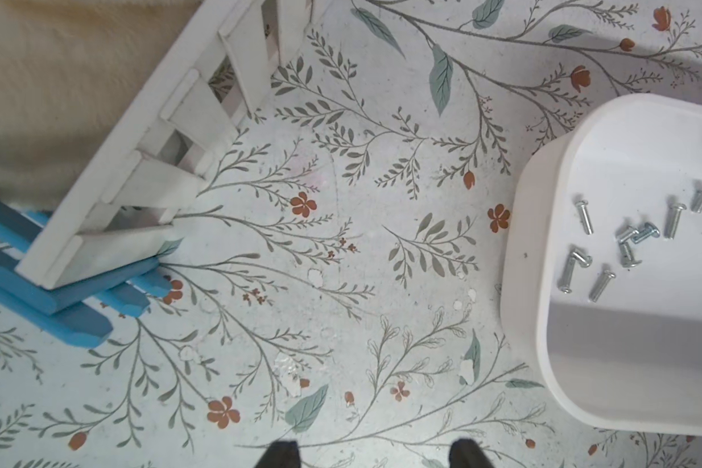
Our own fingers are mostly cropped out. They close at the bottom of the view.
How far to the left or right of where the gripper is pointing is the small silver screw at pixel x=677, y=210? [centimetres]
The sideways correction needed to align the end effector with the small silver screw at pixel x=677, y=210 is 20.5 cm to the right.
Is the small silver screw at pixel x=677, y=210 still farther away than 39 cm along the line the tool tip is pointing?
No.
